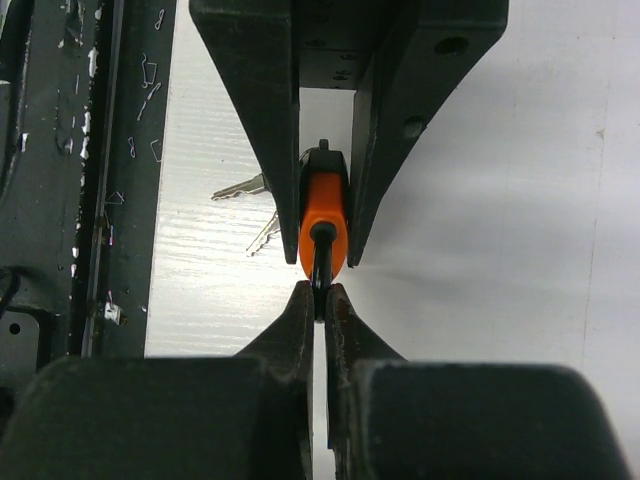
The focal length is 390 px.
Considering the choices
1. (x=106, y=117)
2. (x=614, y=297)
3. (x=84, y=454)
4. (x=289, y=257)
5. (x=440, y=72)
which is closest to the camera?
(x=84, y=454)

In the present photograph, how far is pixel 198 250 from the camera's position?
220mm

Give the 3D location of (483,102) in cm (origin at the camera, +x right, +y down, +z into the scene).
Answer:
(8.5, -7.6, 20.8)

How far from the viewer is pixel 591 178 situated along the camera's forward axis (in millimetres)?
204

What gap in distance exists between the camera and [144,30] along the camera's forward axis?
0.770 feet

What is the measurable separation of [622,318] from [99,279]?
0.975ft

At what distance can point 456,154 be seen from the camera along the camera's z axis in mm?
209

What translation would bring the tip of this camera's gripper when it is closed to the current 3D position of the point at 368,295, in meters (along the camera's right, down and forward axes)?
(0.025, 0.009, 0.063)

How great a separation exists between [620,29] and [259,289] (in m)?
0.236

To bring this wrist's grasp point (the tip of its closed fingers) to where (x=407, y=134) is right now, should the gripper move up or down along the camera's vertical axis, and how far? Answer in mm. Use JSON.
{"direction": "up", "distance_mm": 53}

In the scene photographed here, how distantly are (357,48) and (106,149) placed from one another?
0.596 feet

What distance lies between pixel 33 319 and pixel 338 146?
19.5 cm

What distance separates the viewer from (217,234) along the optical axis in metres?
0.219

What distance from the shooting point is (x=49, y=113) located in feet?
0.733

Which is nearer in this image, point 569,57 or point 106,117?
point 569,57

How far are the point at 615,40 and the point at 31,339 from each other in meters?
0.355

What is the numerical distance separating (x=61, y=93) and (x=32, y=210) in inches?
2.74

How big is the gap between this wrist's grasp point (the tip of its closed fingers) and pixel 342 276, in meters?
0.064

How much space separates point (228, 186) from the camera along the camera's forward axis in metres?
0.218

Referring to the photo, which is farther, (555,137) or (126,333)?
(126,333)

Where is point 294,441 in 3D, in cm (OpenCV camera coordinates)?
(-0.4, 3.0, 5.9)

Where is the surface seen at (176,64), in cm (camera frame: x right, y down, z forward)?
(-8.3, -10.2, 22.0)

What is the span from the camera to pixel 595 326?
0.668ft

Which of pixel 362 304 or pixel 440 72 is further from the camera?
pixel 362 304

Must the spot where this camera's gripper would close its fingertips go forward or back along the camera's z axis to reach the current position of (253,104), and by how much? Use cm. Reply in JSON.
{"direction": "back", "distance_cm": 4.0}

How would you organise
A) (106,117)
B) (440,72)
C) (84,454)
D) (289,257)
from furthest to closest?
(106,117), (289,257), (440,72), (84,454)

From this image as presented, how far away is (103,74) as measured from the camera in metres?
0.227
